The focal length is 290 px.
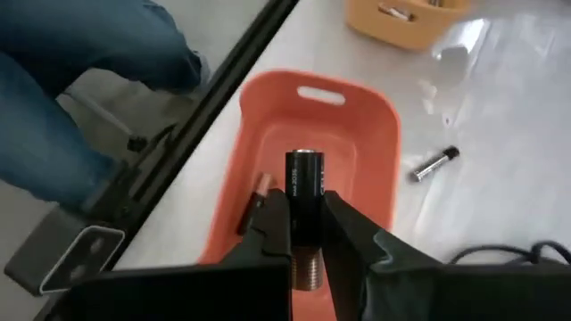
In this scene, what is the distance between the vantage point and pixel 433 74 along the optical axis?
272mm

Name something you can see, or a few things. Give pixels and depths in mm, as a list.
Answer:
- dark battery (300, 182): 98 mm
- orange tray (375, 125): 205 mm

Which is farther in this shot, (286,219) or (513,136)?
(513,136)

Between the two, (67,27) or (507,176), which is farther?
(67,27)

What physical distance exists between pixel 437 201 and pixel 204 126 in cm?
20.2

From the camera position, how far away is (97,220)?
0.596ft

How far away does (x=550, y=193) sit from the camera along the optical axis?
236 mm

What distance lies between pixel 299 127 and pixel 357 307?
0.595 ft

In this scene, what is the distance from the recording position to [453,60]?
278 mm

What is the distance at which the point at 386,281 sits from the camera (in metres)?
0.054

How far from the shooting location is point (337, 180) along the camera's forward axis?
22.9 centimetres

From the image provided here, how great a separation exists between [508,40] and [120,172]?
0.365m

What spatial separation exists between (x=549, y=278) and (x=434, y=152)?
232mm

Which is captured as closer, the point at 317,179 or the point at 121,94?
the point at 317,179

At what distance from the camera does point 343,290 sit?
3.07 inches

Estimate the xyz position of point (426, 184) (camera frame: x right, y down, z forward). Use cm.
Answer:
(11.7, 2.0, 23.9)

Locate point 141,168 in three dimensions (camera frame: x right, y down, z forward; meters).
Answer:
(-0.114, 0.007, 0.231)

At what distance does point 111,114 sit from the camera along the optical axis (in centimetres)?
100.1
